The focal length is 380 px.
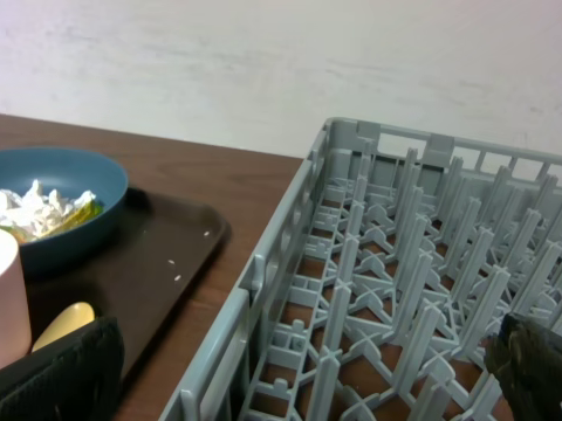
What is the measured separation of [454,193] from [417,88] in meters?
0.183

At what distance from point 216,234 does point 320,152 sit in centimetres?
14.4

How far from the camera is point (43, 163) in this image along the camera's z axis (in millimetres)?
450

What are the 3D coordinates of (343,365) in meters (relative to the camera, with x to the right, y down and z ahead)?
(0.047, 0.116, 0.282)

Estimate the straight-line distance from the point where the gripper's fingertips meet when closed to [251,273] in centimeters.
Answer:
13.7

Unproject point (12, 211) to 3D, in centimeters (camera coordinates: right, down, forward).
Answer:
(-25.5, 0.1, 37.4)

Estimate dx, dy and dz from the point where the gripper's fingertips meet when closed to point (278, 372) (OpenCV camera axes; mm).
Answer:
(-7, 82, 179)

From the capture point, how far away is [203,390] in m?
0.160

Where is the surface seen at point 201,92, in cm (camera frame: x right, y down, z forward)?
(-12.2, -18.4, 59.9)

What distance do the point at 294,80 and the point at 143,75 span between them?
238mm

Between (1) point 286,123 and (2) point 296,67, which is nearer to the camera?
(2) point 296,67

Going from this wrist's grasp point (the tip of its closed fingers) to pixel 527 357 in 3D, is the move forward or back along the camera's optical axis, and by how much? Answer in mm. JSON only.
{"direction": "back", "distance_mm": 18}

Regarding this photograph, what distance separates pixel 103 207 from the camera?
417 millimetres

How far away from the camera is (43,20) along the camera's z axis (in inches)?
23.07

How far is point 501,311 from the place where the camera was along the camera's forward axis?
32.7cm

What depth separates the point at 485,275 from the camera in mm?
380

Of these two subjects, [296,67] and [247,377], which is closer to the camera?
[247,377]

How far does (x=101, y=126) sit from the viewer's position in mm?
659

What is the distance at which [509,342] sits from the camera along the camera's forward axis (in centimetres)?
8.4

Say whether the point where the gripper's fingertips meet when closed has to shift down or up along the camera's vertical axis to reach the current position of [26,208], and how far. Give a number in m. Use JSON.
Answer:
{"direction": "up", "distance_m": 0.036}

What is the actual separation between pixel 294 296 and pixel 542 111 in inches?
18.38

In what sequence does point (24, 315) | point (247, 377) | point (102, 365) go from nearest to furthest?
point (102, 365) < point (247, 377) < point (24, 315)

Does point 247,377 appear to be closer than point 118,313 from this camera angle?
Yes

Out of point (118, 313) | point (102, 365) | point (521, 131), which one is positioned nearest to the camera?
point (102, 365)

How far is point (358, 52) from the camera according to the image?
20.91 inches

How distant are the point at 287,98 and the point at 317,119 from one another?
0.057 meters

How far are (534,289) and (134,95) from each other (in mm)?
602
